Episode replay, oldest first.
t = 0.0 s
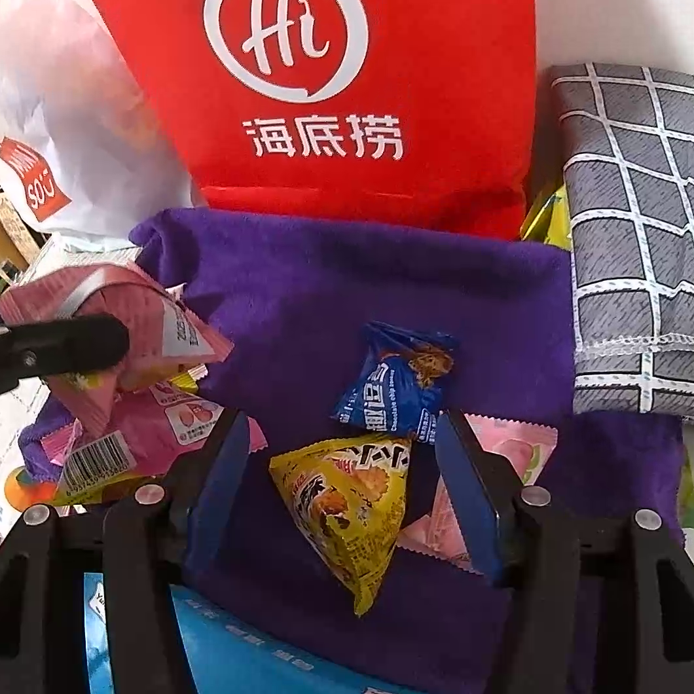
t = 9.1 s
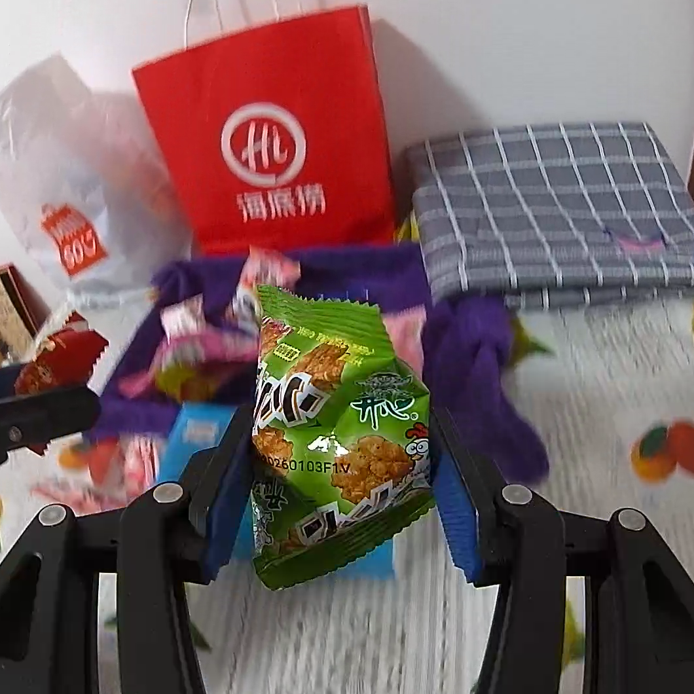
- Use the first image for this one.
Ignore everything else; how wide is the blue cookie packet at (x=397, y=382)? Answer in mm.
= 42
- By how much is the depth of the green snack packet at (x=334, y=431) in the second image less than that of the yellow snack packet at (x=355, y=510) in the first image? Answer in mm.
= 35
